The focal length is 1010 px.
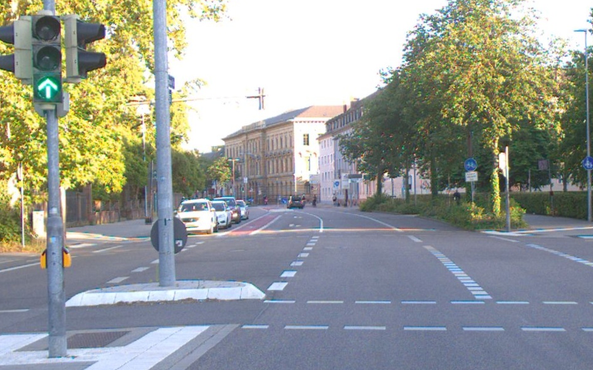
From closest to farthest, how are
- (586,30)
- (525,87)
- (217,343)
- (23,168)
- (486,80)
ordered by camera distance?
(217,343) < (23,168) < (486,80) < (525,87) < (586,30)

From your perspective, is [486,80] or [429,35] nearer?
[486,80]

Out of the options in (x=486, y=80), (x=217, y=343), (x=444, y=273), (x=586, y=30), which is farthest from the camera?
(x=586, y=30)

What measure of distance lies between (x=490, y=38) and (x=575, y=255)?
20.9m

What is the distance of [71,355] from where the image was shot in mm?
10147

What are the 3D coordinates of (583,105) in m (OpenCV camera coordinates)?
(15.22, -4.05, 52.52)

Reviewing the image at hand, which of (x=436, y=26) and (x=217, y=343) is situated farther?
(x=436, y=26)

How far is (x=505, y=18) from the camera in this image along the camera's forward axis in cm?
4384

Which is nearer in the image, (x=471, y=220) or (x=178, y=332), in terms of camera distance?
(x=178, y=332)

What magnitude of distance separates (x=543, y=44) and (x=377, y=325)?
1230 inches

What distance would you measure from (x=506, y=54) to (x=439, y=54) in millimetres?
3050

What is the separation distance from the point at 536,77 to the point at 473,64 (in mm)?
2956

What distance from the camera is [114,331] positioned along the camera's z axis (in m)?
12.2

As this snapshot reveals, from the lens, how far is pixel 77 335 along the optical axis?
11.9 metres

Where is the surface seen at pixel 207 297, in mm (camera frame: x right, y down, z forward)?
(-1331, 1613, 15468)

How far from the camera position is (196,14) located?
41.0 m

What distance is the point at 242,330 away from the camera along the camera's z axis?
11.7 meters

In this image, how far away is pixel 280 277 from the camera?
19.8 metres

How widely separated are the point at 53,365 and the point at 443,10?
44494mm

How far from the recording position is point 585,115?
5128 centimetres

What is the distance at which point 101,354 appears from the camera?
10.2m

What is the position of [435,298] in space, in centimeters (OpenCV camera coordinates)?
(214, 166, 1543)

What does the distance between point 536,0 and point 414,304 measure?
30163 mm
